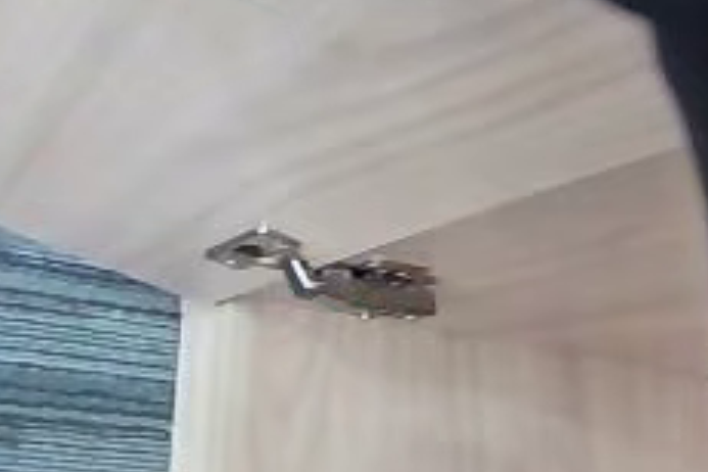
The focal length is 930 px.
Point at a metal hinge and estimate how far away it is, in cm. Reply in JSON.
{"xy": [369, 289], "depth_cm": 41.5}
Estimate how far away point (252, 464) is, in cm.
47.6
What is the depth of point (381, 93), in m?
0.26
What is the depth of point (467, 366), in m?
0.54
